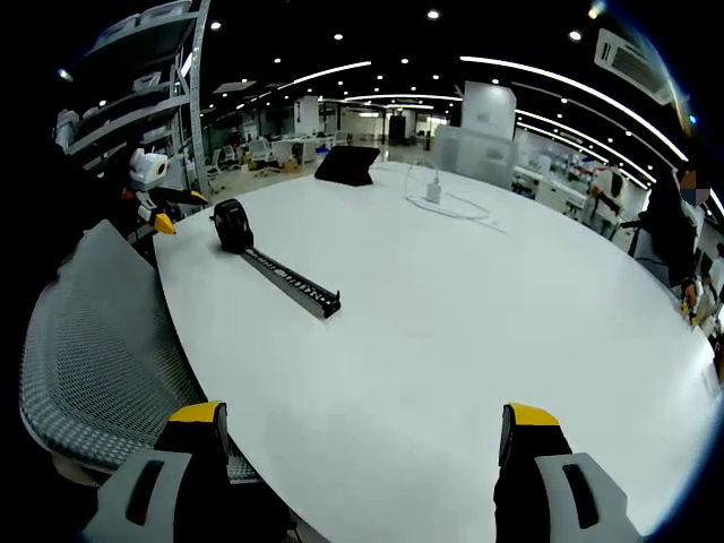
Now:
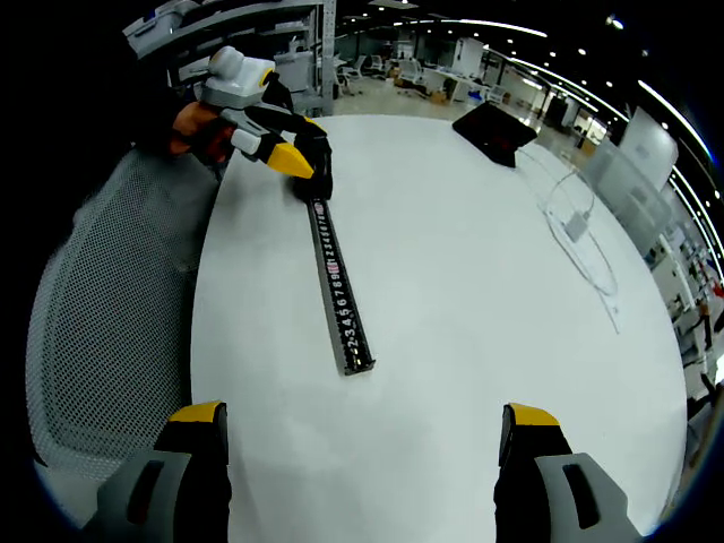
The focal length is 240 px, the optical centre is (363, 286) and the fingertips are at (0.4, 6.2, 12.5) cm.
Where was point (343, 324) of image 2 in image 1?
[306, 292]
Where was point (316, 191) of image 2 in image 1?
[242, 243]
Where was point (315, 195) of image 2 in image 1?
[243, 245]
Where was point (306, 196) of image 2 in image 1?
[235, 248]
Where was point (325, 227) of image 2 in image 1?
[260, 258]
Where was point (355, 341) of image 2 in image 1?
[319, 295]
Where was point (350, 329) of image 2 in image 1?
[312, 292]
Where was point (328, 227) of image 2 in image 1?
[263, 257]
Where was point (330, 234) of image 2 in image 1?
[267, 259]
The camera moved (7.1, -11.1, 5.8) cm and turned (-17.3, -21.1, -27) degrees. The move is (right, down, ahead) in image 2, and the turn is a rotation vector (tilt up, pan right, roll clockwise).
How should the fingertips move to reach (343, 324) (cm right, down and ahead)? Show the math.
Match in image 1: (306, 292)
Lens distortion: small
With the camera's turn undone = (306, 292) rotated by (17.3, 21.1, 27) degrees = (414, 213)
Parallax in y = 213 - 324 = -111 px
Pixels from centre = 213 - 286 = -73 px
Depth = (focal length × move down - pixels from centre × move ahead) / parallax = (240 × (-11.1) - (-73) × 5.8) / (-111) = (-2664 - (-423.4)) / (-111) = -2240.6 / (-111) = 20.2 cm
Right of the camera = (x - centre x) × depth / focal length = (343 - 363) × 20.2 / 240 = -1.7 cm
Down from the camera = (y - centre y) × depth / focal length = (324 - 286) × 20.2 / 240 = 3.2 cm
From the fingertips = (right, down, depth) - fingertips = (-1.7, 3.2, 20.2) - (0.4, 6.2, 12.5) = (-2.1, -3.0, 7.7) cm
Between the fingers? no
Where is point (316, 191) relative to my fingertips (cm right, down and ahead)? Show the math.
Match in image 1: (242, 243)
Lens distortion: too large to triangulate
Estimated depth ≈ 29.7 cm
Right of the camera ≈ -6.2 cm
Down from the camera ≈ -12.7 cm
From the fingertips = (right, down, depth) - fingertips = (-6.2, -12.7, 29.7) - (0.4, 6.2, 12.5) = (-6.6, -18.9, 17.2) cm
Between the fingers? no
